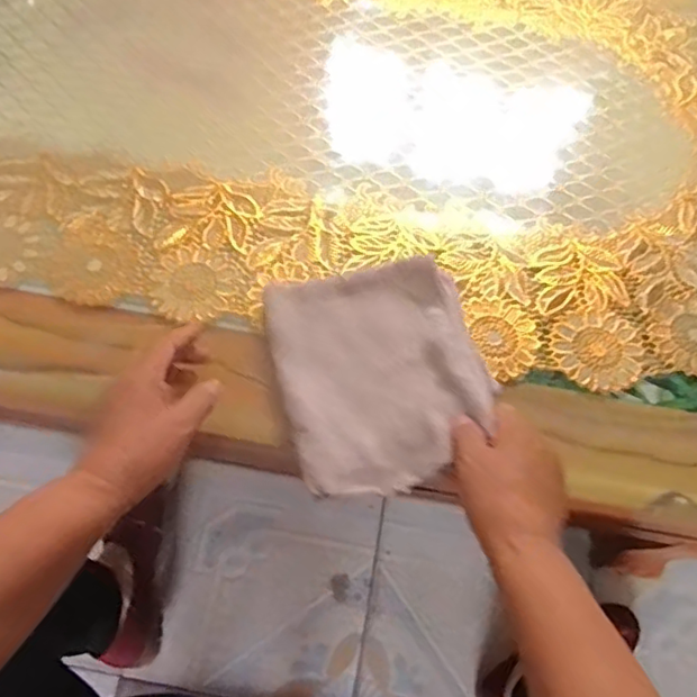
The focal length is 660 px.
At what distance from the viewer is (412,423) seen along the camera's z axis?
0.52m

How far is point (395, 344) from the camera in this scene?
21.59 inches

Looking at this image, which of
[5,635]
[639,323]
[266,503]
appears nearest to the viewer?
[5,635]

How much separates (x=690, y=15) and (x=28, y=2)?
2.449ft

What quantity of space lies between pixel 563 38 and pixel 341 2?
9.88 inches

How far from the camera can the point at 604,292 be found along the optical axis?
594 millimetres

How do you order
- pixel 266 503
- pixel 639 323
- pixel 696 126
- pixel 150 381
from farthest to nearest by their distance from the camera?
pixel 266 503 → pixel 696 126 → pixel 639 323 → pixel 150 381

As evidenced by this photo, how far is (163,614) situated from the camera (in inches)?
34.51

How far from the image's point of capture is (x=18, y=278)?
58.2 cm

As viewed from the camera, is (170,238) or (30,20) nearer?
(170,238)

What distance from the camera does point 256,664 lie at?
0.88 meters

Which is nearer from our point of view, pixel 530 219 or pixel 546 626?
pixel 546 626

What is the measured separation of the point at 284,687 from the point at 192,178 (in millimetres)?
656

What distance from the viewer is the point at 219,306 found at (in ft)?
1.89

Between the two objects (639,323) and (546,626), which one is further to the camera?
(639,323)

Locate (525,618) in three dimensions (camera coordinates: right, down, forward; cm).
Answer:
(10.3, 15.7, 38.6)

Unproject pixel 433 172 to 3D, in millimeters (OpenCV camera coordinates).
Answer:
(83, -172, 648)

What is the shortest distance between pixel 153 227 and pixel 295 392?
0.717ft

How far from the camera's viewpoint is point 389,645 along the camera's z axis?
88.7 cm

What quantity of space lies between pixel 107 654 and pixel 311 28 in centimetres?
76.1

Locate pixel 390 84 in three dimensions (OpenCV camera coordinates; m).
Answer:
(0.044, -0.275, 0.693)

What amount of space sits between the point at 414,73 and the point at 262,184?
21.6cm

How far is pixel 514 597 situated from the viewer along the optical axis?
15.51 inches
